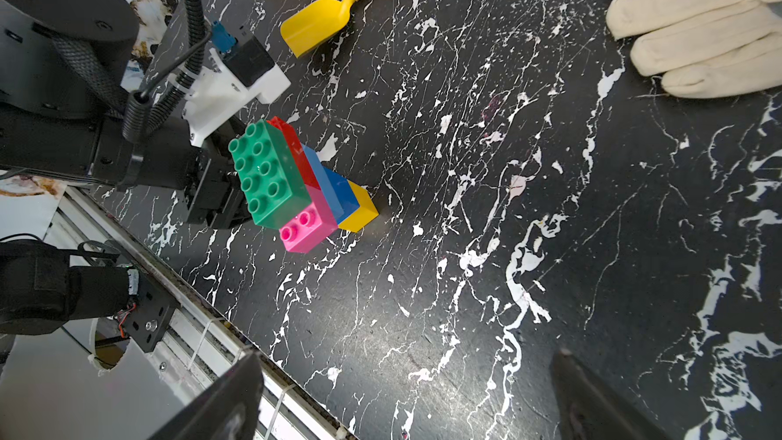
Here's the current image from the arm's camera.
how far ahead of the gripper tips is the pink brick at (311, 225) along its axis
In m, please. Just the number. 0.100
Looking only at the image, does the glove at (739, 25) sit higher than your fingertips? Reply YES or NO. YES
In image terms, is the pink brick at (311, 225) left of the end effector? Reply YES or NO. YES
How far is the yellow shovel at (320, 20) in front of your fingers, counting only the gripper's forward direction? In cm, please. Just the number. 36.2
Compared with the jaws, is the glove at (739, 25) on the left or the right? right
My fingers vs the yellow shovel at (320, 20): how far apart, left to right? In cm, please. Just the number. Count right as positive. -11.5
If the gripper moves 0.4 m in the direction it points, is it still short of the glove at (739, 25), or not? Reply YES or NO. NO
